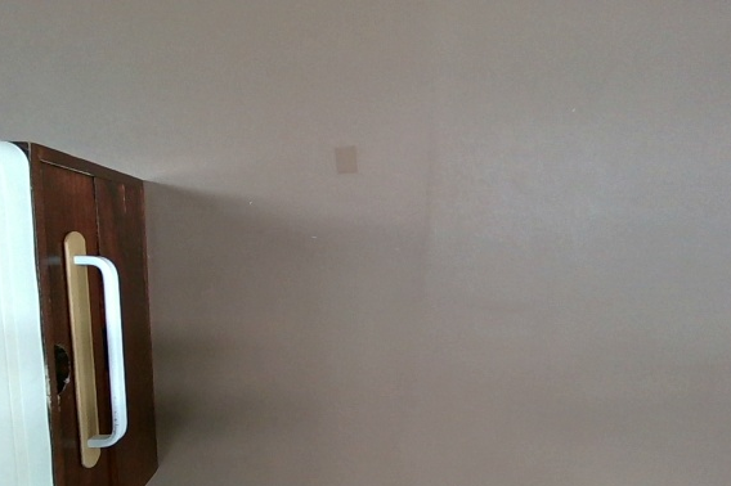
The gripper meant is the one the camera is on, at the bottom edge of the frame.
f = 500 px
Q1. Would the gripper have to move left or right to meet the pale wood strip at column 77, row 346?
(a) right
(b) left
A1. (b)

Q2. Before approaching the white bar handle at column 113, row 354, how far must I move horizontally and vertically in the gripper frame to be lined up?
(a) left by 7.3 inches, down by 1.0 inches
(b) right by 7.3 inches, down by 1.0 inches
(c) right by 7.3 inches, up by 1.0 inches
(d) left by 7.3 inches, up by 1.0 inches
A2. (a)

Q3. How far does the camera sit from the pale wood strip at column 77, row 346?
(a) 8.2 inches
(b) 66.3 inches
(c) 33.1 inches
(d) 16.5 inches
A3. (d)

